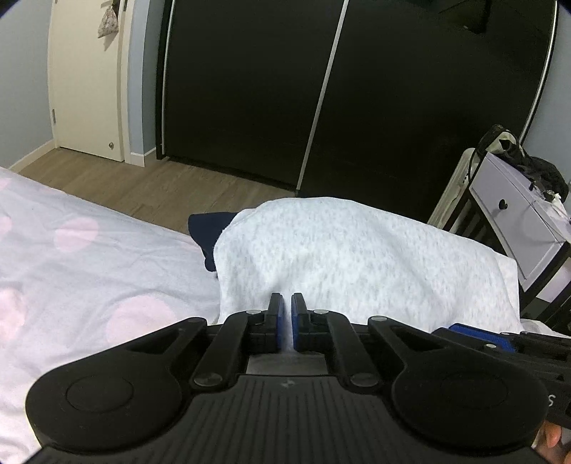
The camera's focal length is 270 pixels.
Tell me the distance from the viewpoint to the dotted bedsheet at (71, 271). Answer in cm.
Approx. 21.4 centimetres
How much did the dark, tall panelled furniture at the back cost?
Can't tell from the photo.
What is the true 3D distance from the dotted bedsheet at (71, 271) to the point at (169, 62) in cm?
Approx. 117.8 centimetres
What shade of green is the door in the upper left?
The door isn't green; it's white or cream.
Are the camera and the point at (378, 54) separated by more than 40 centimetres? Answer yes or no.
Yes
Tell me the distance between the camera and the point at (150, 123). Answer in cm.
Approx. 116.3 centimetres
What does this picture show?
A black gripper is in front of a crumpled white cloth on a pale sheet with pink dots, in a room with a wood-look floor, a dark wardrobe-like panel and a white door.
